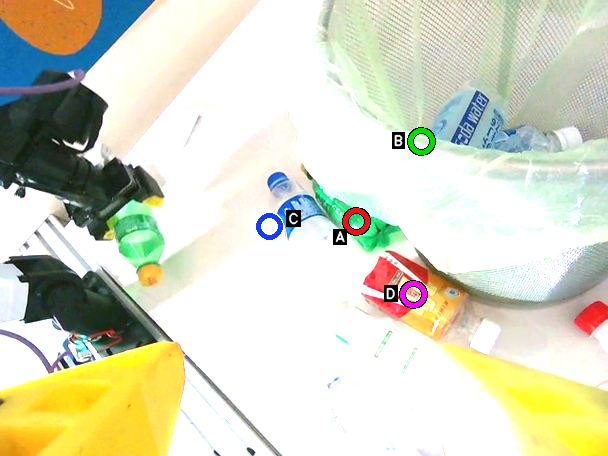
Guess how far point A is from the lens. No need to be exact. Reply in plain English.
Around 0.43 m.
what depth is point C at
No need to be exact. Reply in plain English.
I'd estimate 0.53 m.
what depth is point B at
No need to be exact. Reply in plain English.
0.16 m.
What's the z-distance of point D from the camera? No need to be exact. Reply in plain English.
0.36 m from the camera.
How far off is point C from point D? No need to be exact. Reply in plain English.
Somewhere around 0.24 m.
